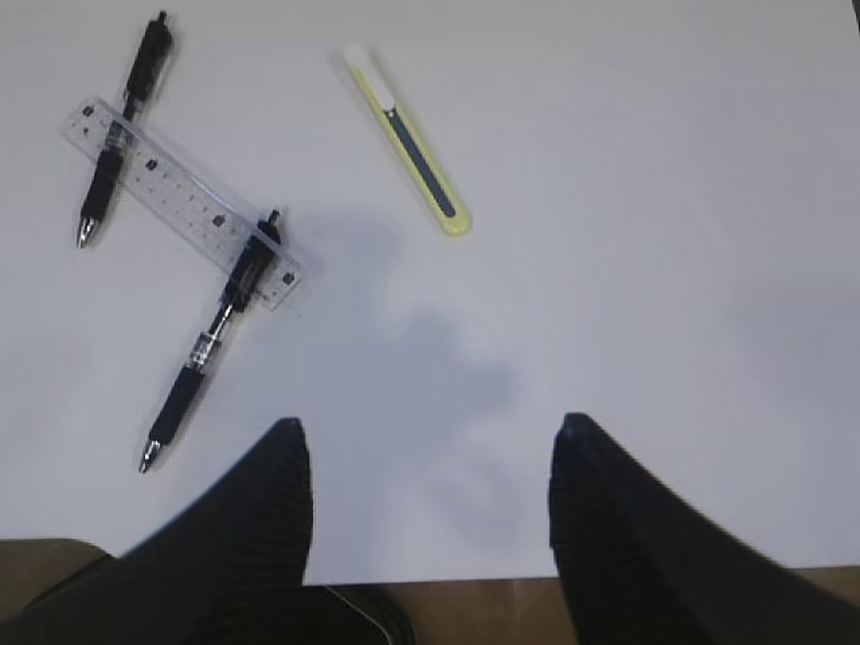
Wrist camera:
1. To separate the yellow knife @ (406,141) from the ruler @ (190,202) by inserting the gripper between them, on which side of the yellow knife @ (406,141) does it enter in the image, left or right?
left
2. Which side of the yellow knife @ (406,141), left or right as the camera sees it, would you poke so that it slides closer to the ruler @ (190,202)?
right
